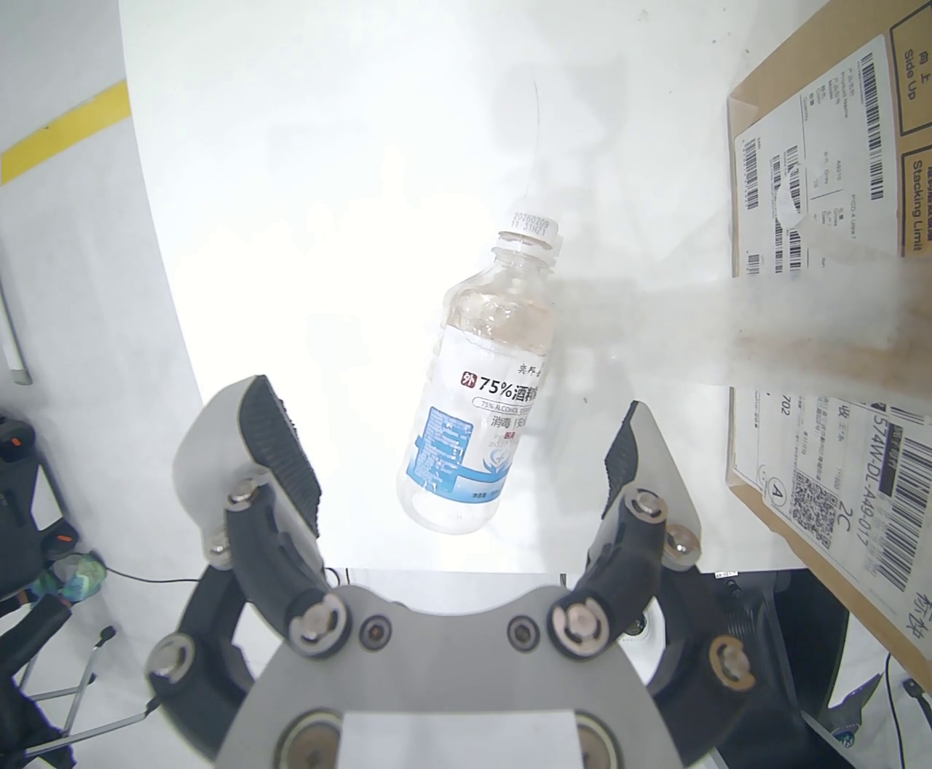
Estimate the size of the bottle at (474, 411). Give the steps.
True size ≈ 17.3 cm
Opposite edges: (443, 532), (527, 213)
Size in the image = √((527 − 443)² + (532 − 213)²) = 330 px
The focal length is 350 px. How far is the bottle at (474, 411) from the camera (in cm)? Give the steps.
Depth = focal length × true size ÷ size in the image = 350 × 17.3 ÷ 330 = 18.3 cm
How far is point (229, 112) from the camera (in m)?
0.217
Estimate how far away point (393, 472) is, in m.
0.269
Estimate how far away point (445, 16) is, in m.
0.184
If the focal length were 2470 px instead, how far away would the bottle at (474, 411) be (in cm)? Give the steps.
Depth = focal length × true size ÷ size in the image = 2470 × 17.3 ÷ 330 = 129.5 cm
